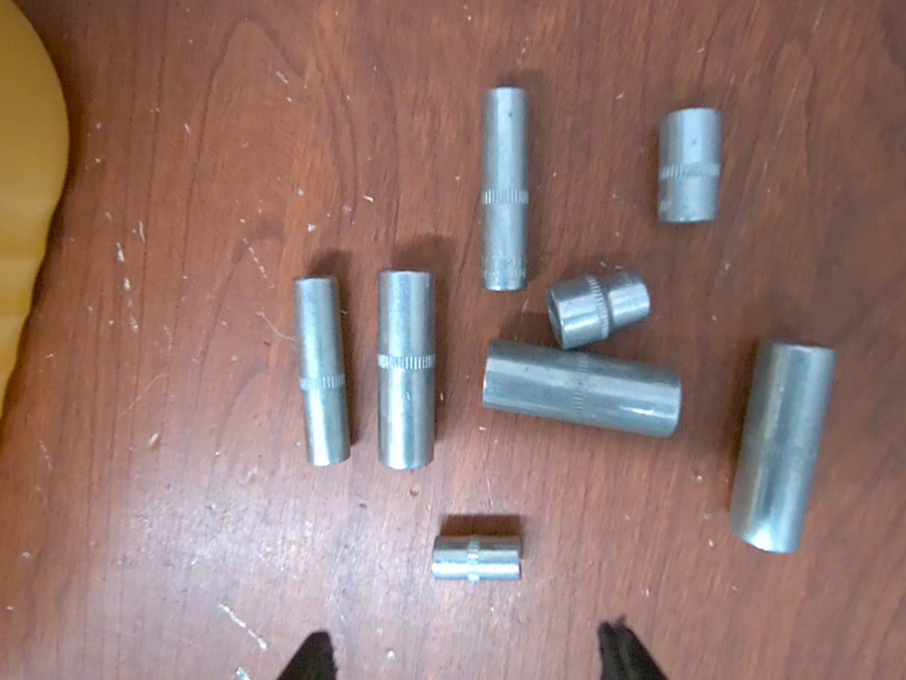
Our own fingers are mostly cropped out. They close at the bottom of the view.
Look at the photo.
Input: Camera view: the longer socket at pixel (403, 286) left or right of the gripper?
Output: Left.
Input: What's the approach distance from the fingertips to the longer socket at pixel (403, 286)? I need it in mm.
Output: 68 millimetres.
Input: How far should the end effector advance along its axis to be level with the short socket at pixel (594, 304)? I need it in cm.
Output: 6.2 centimetres.
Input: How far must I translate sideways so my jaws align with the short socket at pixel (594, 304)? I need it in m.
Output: 0.026 metres to the right.
